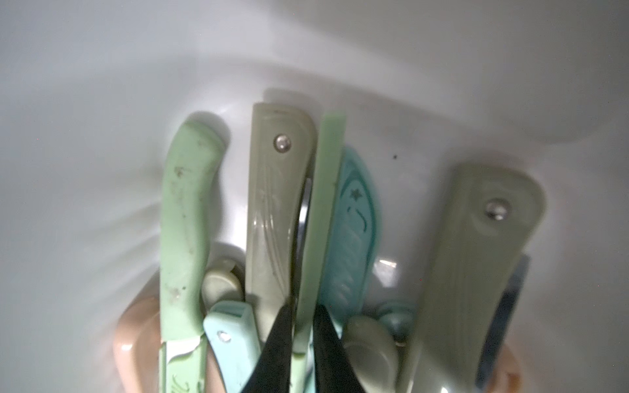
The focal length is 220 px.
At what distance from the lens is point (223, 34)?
0.068 metres

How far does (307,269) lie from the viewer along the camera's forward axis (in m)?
0.076

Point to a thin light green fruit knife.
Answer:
(323, 210)

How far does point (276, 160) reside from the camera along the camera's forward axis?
0.226 ft

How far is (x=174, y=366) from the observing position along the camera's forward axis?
95 millimetres

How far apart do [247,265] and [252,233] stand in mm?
13

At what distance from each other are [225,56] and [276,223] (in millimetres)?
53

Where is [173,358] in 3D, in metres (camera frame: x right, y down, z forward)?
(-0.057, 0.066, 0.094)

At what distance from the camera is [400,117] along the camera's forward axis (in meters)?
0.068

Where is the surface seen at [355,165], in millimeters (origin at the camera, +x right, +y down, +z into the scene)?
(15, -8, 68)

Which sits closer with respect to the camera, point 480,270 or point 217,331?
point 480,270

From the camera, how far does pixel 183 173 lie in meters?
0.076

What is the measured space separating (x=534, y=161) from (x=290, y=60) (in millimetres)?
79

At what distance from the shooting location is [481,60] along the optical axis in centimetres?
6.1

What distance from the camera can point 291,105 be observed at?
0.074m

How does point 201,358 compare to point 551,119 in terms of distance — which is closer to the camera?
point 551,119

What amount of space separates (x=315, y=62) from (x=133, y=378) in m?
0.141

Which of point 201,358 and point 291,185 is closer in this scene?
point 291,185
